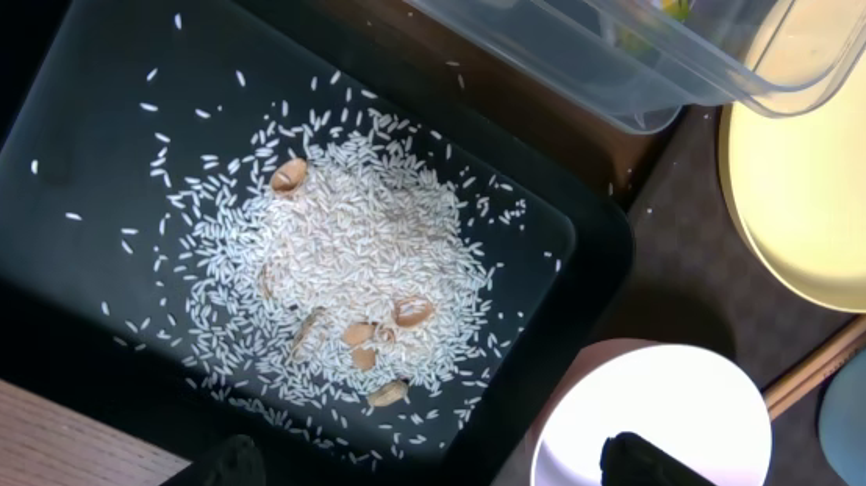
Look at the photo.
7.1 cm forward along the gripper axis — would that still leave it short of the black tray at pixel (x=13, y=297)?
Yes.
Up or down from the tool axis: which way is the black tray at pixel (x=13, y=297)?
Down.
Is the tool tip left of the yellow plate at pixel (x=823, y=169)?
Yes.
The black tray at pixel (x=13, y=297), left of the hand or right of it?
Left.
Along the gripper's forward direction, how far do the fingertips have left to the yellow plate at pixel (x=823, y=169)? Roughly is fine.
19 cm.
